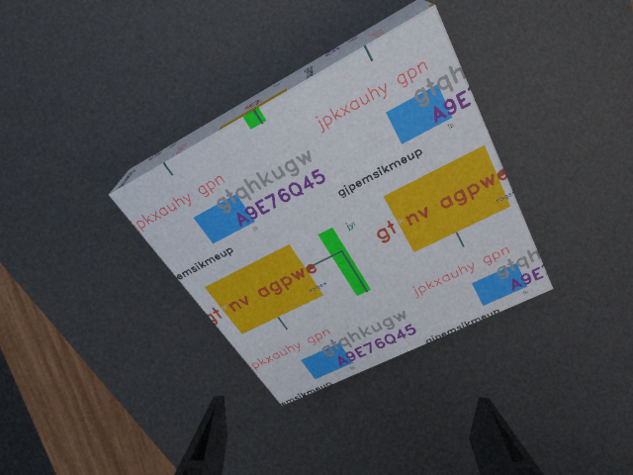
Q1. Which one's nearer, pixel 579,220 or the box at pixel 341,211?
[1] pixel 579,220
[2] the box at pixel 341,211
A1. 2

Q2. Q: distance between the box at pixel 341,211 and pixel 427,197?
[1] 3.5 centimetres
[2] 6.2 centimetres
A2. 1

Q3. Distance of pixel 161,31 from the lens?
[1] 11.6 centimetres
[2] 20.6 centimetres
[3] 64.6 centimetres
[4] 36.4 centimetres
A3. 2

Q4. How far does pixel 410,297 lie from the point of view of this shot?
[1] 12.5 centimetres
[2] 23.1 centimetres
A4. 2

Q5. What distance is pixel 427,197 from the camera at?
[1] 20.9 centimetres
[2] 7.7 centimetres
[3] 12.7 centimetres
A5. 1

